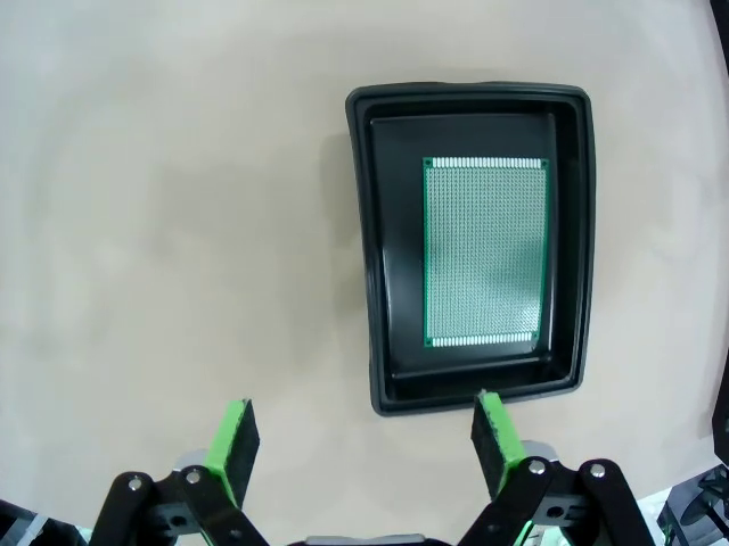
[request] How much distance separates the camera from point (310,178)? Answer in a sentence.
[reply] The camera sees point (310,178) at a depth of 237 millimetres.
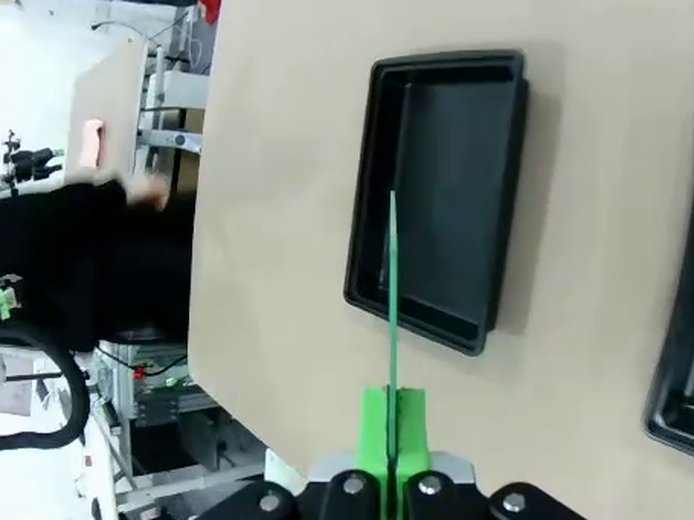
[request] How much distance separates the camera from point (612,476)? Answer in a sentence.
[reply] The camera sees point (612,476) at a depth of 279 millimetres.
